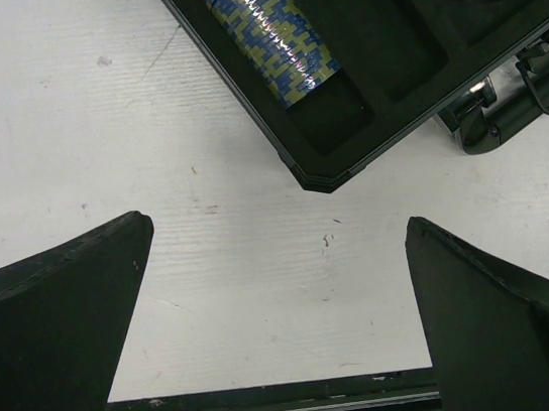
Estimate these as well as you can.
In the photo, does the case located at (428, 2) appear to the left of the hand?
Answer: No
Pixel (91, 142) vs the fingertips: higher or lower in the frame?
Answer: Higher
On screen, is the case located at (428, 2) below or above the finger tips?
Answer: Above
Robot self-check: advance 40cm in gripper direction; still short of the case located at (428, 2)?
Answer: No
